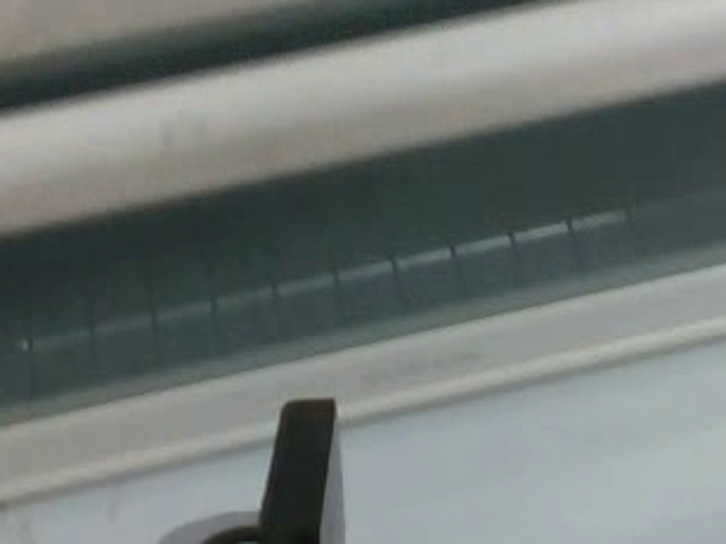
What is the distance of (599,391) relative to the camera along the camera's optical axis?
1.797 feet

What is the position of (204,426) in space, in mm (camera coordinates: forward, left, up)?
(522, 57, -56)

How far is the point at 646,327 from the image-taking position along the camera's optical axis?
53.0 cm

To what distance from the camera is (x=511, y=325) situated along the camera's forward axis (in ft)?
1.676

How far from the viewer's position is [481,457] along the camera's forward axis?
1.750 ft

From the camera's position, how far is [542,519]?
511 mm

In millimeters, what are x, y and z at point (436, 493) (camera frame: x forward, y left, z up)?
(526, -27, -82)

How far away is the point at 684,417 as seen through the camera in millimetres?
534

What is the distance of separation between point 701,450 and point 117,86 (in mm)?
278

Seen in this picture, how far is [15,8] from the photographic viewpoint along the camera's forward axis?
12.23 inches

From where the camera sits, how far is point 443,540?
1.672ft

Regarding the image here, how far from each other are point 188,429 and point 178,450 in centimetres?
1.2

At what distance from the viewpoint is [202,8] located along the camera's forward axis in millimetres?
321

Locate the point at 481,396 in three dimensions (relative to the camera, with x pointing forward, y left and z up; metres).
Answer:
(0.551, -0.046, -0.048)
